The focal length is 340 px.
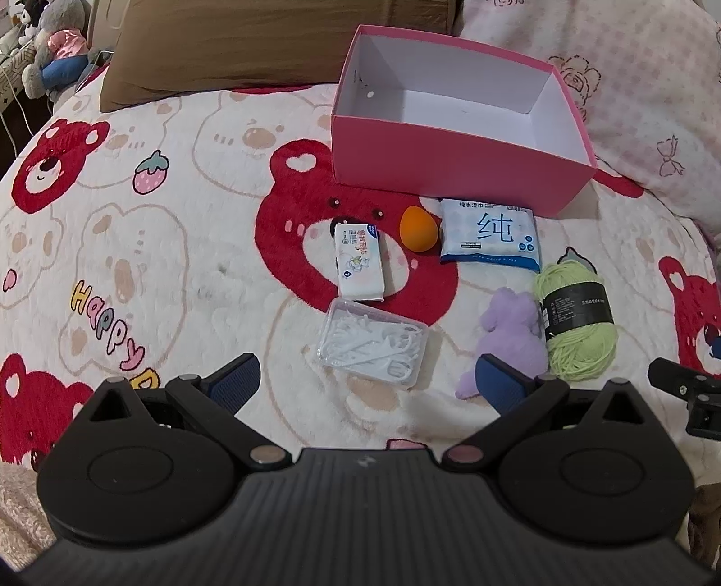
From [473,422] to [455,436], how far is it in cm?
2.1

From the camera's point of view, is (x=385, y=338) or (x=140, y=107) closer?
(x=385, y=338)

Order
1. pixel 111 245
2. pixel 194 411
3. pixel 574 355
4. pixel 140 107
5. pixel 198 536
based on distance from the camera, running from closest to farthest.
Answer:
pixel 198 536 < pixel 194 411 < pixel 574 355 < pixel 111 245 < pixel 140 107

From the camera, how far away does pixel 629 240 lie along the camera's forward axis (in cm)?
37.2

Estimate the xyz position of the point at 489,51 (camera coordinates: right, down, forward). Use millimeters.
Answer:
(171, -314, 356)

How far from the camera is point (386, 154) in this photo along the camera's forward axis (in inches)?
12.48

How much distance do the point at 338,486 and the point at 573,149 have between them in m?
0.44

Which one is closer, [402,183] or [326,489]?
[326,489]

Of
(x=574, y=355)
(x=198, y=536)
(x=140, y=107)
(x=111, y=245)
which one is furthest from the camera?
(x=140, y=107)

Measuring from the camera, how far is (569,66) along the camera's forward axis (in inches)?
14.07

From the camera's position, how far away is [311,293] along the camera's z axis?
1.036 feet

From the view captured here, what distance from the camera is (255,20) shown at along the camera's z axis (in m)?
0.36

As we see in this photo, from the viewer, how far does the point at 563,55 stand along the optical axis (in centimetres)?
34.8

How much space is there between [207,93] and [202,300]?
34.5 centimetres

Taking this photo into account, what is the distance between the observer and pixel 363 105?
0.43 meters

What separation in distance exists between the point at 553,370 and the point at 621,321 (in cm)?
13.9

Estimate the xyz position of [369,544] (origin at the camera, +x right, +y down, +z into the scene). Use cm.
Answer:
(0.1, 3.9, 3.9)

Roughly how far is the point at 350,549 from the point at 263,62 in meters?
0.54

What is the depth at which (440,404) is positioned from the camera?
0.29m

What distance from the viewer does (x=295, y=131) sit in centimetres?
40.4

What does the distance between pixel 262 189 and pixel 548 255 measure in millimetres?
345

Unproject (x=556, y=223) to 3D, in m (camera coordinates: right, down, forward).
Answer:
(0.245, -0.074, 0.376)

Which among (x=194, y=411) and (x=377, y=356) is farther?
(x=377, y=356)
